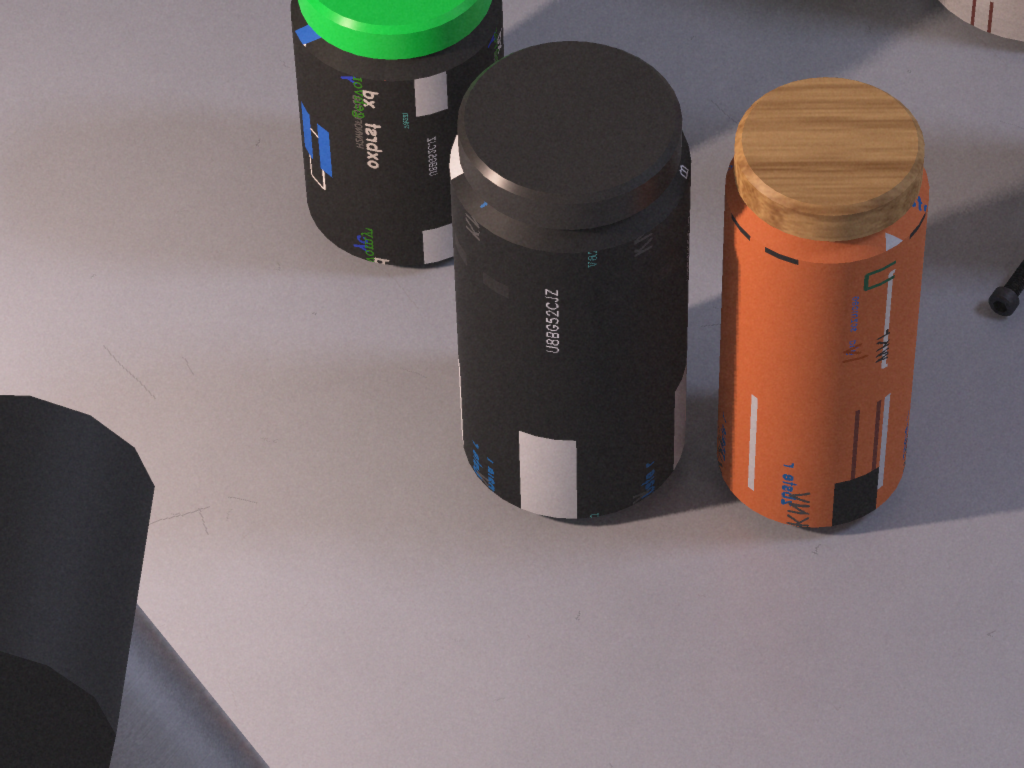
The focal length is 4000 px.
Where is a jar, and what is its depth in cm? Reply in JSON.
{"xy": [820, 300], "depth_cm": 117.2}
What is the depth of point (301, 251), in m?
1.341
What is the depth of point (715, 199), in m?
1.353
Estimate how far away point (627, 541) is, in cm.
126.0
